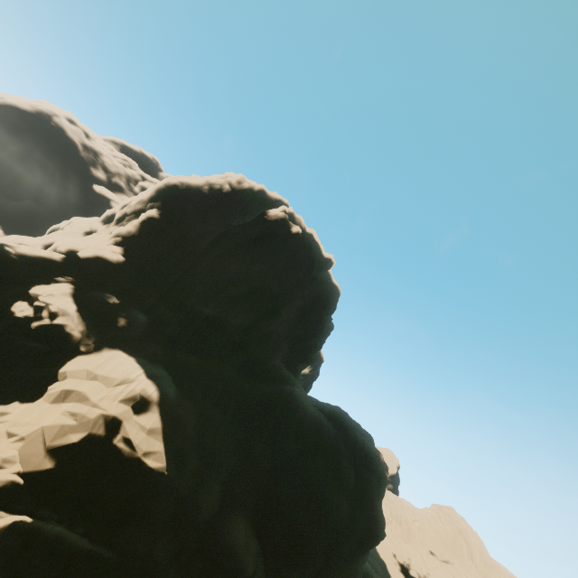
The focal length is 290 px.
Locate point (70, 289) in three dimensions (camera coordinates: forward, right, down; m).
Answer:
(23.02, -17.37, 0.04)

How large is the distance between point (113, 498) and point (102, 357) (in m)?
9.21

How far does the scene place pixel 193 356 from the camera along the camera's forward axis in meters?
29.7

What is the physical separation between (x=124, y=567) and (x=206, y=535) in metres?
5.65

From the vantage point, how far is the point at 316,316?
1794 inches

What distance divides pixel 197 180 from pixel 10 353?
22.3 meters

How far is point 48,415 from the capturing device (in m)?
17.1

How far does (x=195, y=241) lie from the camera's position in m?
31.4

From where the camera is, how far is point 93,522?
58.5ft

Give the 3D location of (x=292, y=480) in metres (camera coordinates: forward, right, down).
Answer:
(29.44, 0.32, 19.46)

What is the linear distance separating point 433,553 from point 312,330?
65388 mm

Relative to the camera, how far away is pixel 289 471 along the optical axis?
30500 millimetres

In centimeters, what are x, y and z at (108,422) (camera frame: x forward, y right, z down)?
(1836, -1145, 846)

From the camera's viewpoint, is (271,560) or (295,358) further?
(295,358)

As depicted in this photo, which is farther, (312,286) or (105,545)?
(312,286)

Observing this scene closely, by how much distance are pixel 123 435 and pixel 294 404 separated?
770 inches

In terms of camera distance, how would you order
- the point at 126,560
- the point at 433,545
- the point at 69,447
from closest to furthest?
the point at 69,447, the point at 126,560, the point at 433,545

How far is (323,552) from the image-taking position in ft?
85.5

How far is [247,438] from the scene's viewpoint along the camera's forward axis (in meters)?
29.5

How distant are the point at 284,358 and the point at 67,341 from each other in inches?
1084

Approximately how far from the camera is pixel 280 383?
36.9 m

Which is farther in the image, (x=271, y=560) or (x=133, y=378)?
(x=271, y=560)

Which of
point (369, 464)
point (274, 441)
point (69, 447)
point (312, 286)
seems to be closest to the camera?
point (69, 447)
